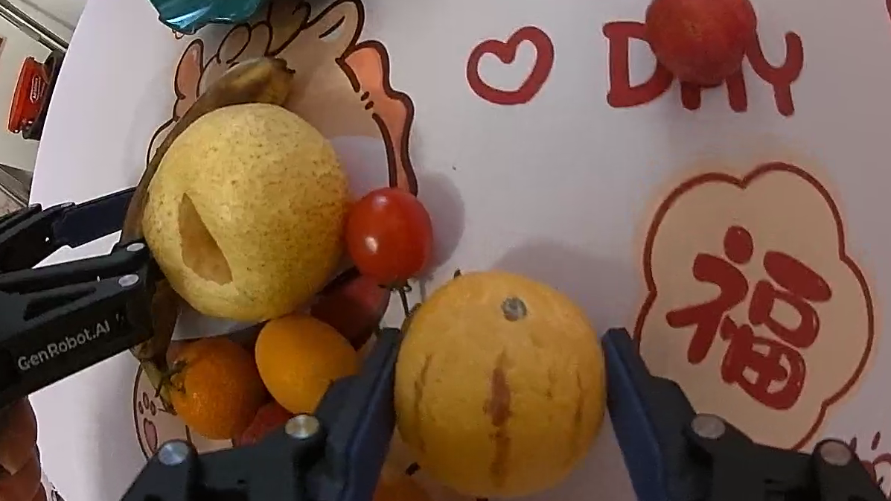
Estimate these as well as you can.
**Question:** Set the gripper width for the cherry tomato: how wide is it?
**Answer:** 2.8cm

**Question:** Now find how far the round yellow melon at column 502, row 382 is from the cherry tomato at column 388, row 233.
**Answer:** 5.6cm

**Question:** Give the depth of the cherry tomato relative to the camera.
**Answer:** 12.4cm

**Question:** How far away does the round yellow melon sit from the point where this was shot?
**Answer:** 8.8cm

